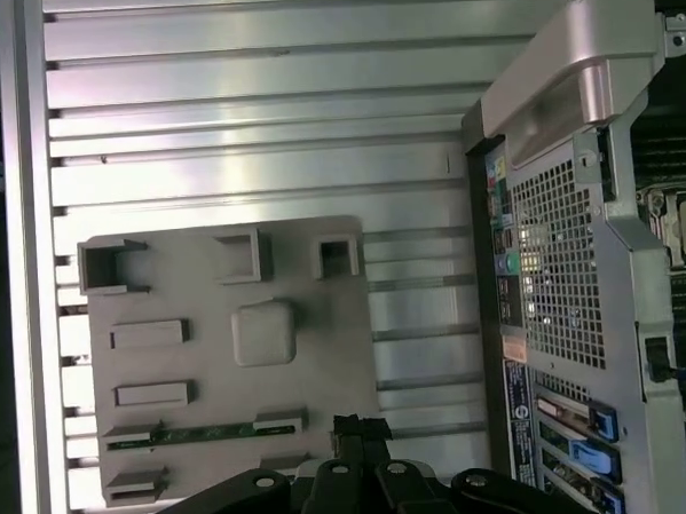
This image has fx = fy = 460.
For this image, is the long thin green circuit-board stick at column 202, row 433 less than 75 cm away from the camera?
yes
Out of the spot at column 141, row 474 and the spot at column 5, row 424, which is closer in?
the spot at column 141, row 474
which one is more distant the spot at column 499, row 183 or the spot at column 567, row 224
the spot at column 499, row 183
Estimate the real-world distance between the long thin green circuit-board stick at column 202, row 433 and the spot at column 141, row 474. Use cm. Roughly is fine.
5 cm
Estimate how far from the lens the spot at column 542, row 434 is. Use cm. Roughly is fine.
34 cm
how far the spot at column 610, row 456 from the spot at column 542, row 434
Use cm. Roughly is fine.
12 cm
